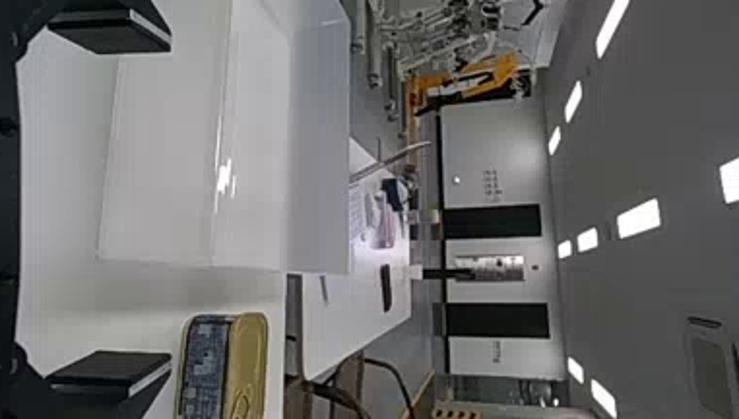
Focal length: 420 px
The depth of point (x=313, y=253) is 517 millimetres.
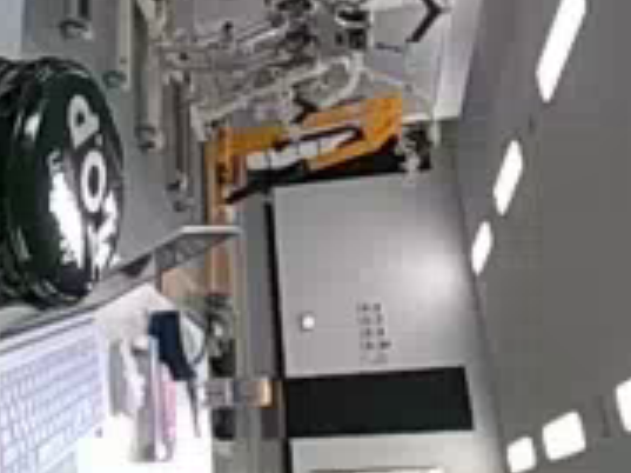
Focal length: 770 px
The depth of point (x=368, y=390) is 7799 millimetres.
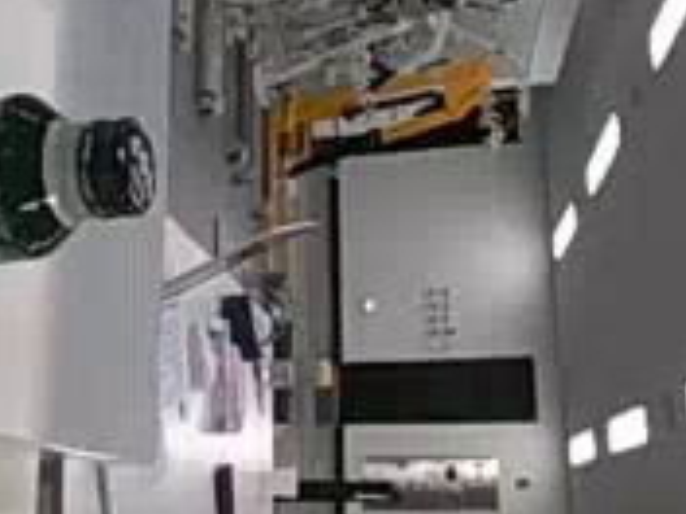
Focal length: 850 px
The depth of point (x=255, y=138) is 5470 millimetres.
